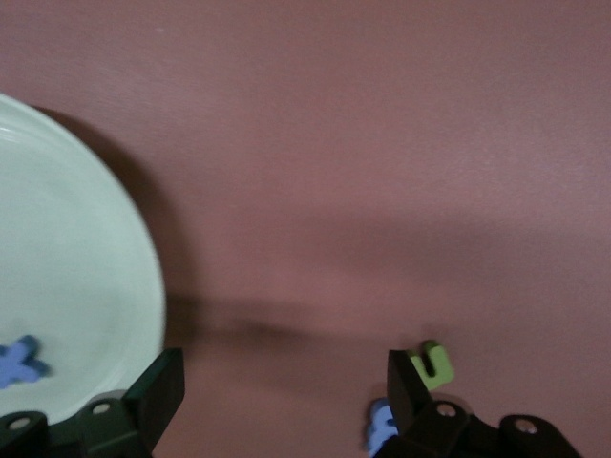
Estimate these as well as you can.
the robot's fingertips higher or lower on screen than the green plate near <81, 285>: lower
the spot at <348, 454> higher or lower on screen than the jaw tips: lower
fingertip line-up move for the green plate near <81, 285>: left by 0.109 meters, up by 0.032 meters
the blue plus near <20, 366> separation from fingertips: 0.143 meters
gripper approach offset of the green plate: 0.031 meters
